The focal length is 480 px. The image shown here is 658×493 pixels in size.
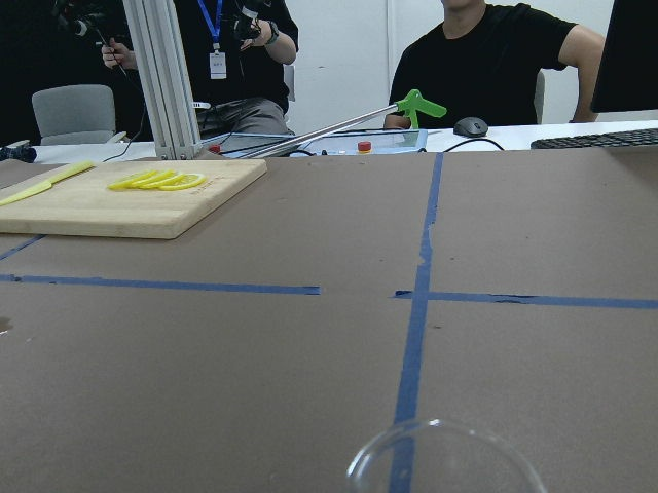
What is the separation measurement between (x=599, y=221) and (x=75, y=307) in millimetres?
433

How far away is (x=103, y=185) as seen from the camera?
599 mm

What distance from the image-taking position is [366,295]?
0.334 m

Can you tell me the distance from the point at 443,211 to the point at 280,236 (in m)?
0.163

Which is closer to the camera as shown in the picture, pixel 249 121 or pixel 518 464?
pixel 518 464

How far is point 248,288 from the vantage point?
0.357 m

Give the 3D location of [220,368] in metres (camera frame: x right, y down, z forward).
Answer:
(-0.063, 0.071, 0.272)

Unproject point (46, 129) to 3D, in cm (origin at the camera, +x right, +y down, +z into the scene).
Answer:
(-157.3, -63.9, 263.3)

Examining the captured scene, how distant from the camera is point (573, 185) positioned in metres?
0.506

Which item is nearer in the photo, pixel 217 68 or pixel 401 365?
pixel 401 365

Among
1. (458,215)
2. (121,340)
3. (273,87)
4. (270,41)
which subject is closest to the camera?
(121,340)

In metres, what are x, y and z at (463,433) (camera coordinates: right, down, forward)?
(0.060, 0.086, 0.215)

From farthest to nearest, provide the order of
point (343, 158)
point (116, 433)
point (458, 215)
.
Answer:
1. point (343, 158)
2. point (458, 215)
3. point (116, 433)

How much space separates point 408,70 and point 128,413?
1531 mm

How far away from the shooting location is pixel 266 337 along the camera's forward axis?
0.296 m

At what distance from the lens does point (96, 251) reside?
0.448m

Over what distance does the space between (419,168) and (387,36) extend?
6.588 ft

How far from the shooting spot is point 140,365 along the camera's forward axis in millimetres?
281

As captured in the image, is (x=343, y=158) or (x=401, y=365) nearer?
(x=401, y=365)

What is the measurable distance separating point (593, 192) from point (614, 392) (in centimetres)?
30.9

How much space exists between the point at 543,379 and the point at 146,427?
0.200 m

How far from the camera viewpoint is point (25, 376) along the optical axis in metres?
0.280

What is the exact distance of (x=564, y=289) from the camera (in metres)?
0.319
